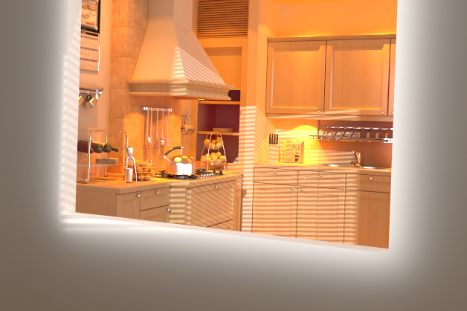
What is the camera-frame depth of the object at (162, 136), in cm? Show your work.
Opposite edges: (162, 108), (162, 145)
True size parallel to the image plane ≈ 32.5 cm
Size in pixels = 145 - 108 = 37 px
Focal length ≈ 660 px
Distance = focal length · true size / size in pixels = 660 · 32.5 / 37 = 579.7 cm
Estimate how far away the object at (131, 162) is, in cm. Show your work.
Opposite edges: (129, 146), (130, 182)
True size parallel to the image plane ≈ 27.2 cm
Size in pixels = √((130 - 129)² + (182 - 146)²) = 36 px
Distance = focal length · true size / size in pixels = 660 · 27.2 / 36 = 498.7 cm
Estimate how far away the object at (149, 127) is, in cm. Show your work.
Opposite edges: (149, 110), (149, 144)
True size parallel to the image plane ≈ 29.4 cm
Size in pixels = 144 - 110 = 34 px
Distance = focal length · true size / size in pixels = 660 · 29.4 / 34 = 570.7 cm
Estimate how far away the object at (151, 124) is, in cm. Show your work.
Opposite edges: (151, 110), (150, 143)
True size parallel to the image plane ≈ 28.5 cm
Size in pixels = √((151 - 150)² + (143 - 110)²) = 33 px
Distance = focal length · true size / size in pixels = 660 · 28.5 / 33 = 570.0 cm
